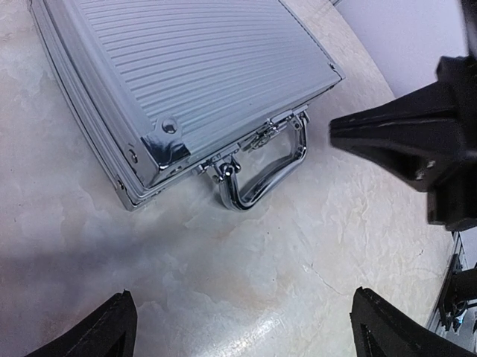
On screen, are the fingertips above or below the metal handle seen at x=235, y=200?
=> The fingertips appear below the metal handle seen at x=235, y=200 in the picture.
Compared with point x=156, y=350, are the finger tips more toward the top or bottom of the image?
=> The finger tips are nearer the top of the image than point x=156, y=350.
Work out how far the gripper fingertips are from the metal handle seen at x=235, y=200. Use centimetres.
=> 7.6 centimetres, roughly.
